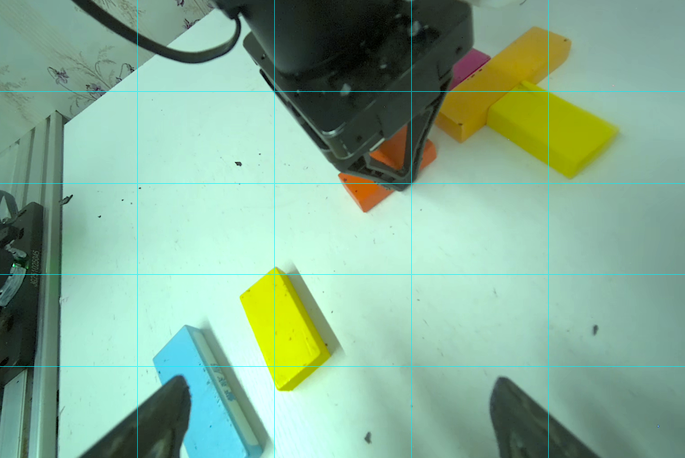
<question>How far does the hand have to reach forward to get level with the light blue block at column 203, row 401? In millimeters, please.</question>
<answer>45 mm from the fingertips.</answer>
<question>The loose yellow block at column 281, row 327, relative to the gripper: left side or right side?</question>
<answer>Left, no doubt.</answer>
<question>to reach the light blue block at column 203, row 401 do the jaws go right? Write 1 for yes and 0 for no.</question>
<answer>0</answer>
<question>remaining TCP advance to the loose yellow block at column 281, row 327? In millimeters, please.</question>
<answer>66 mm forward.</answer>
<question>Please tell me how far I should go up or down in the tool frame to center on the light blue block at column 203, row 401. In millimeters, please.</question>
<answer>Just 71 mm down.</answer>
